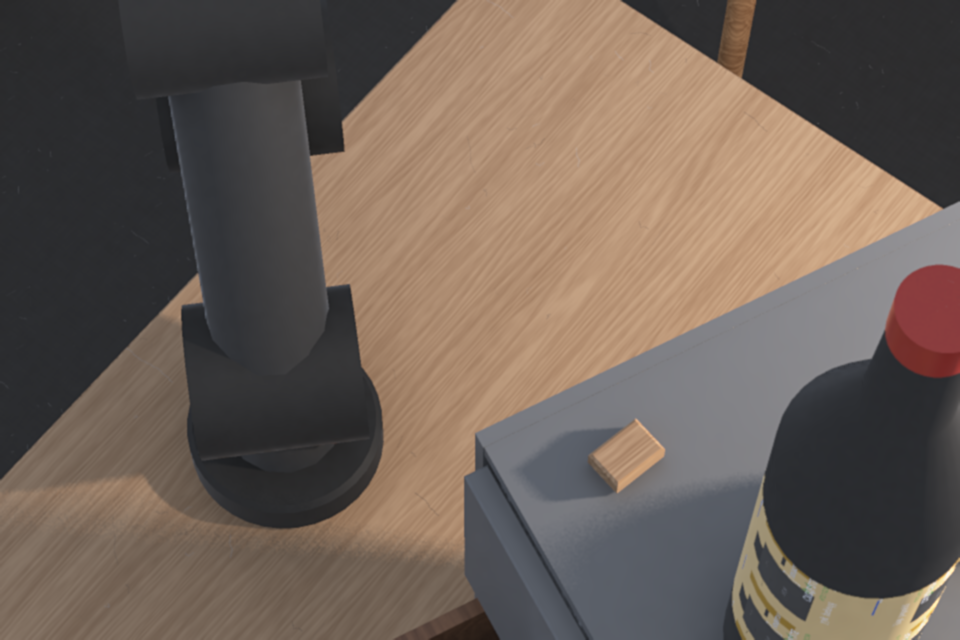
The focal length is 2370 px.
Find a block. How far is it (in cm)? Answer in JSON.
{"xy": [626, 455], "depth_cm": 101.0}
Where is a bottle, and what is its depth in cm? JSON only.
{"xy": [862, 487], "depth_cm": 78.3}
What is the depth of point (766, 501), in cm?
84.2
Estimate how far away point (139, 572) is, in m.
1.572
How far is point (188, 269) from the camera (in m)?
2.514
